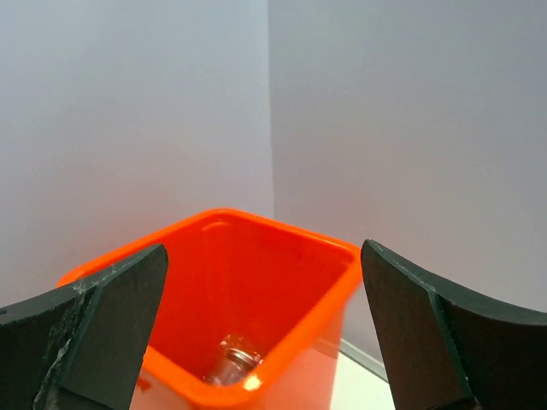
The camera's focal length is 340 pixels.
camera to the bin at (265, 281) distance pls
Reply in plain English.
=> About 565 millimetres.
